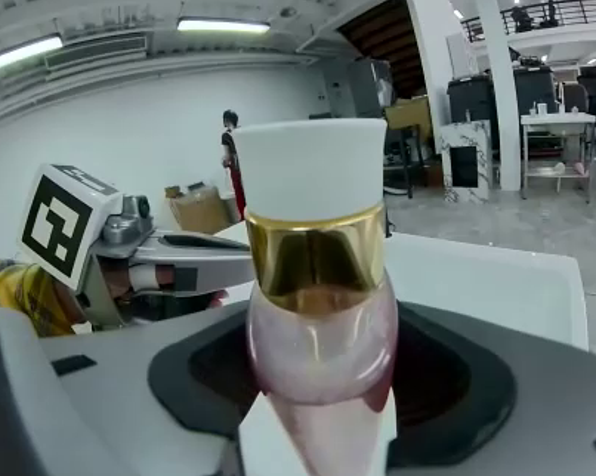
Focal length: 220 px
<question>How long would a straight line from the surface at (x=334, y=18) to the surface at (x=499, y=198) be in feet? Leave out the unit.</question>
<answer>10.6</answer>
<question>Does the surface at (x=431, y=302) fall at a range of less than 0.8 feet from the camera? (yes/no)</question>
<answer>No</answer>
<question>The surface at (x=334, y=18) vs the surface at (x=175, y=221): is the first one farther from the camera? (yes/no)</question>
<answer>No</answer>
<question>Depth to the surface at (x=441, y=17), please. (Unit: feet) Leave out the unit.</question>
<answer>6.5</answer>
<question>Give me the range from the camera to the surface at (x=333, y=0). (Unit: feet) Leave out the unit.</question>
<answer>6.6</answer>
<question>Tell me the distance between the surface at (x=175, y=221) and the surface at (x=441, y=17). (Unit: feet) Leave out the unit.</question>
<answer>17.6</answer>
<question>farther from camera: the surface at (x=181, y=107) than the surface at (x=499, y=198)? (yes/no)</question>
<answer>Yes</answer>
